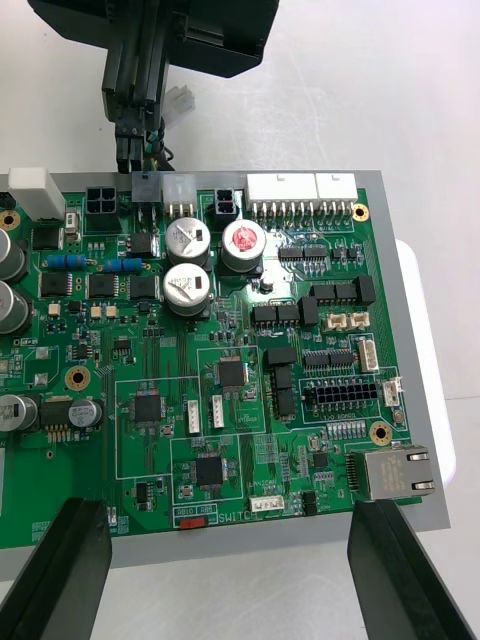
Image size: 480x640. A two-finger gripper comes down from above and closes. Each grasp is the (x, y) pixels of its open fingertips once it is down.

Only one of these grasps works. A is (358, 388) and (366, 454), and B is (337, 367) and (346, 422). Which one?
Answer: B

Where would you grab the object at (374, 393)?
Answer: [[332, 363], [343, 427]]

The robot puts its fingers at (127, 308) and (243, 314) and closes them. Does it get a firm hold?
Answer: Yes

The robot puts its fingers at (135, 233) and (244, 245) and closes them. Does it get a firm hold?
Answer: No

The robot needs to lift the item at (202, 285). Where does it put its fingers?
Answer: [[147, 232], [230, 314]]

